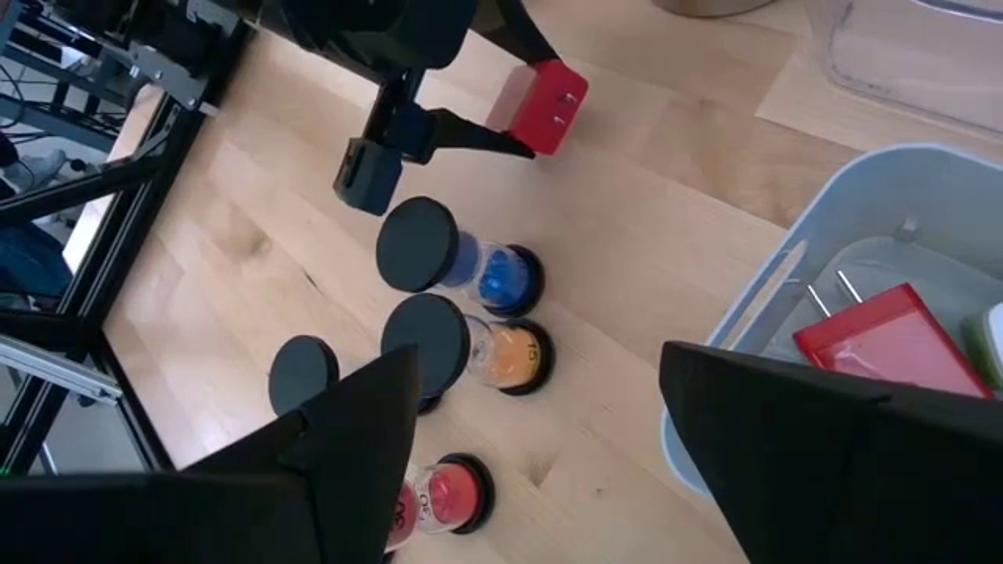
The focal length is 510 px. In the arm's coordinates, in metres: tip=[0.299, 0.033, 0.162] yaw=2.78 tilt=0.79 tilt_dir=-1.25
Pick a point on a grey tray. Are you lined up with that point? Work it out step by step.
Grey tray: pixel (941, 204)
Going straight down, the gripper lands at: (708, 385)
Gap right in the image ≈ 0.093 m
Gap up in the image ≈ 0.063 m
Image right, in the arm's axes = (cos(yaw), sin(yaw)) = (cos(2.78), sin(2.78)) = (-0.935, 0.354)
Image up, in the arm's axes = (-sin(yaw), cos(yaw)) = (-0.354, -0.935)
Move = gap right * image right + gap up * image up = 0.093 * (-0.935, 0.354) + 0.063 * (-0.354, -0.935) = (-0.109, -0.026) m
New position = tip + move = (0.299, 0.033) + (-0.109, -0.026) = (0.190, 0.007) m
Distance to move = sqrt((-0.109)^2 + (-0.026)^2) = 0.112 m
Lined up (within 0.02 m)? 0.112 >= 0.02, so no
